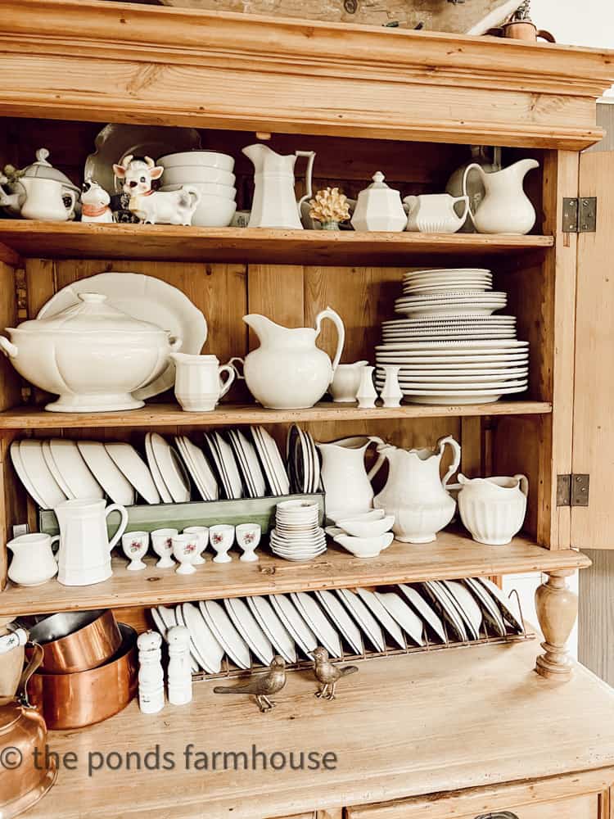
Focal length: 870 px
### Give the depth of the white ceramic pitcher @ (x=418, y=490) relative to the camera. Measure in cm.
175.9 cm.

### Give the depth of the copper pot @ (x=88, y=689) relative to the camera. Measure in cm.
161.9 cm.

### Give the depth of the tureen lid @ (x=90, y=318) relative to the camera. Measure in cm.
157.8 cm.

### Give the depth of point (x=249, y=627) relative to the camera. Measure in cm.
181.3 cm.

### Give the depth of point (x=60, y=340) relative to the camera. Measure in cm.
153.3 cm.

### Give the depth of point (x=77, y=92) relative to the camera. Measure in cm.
146.4 cm.

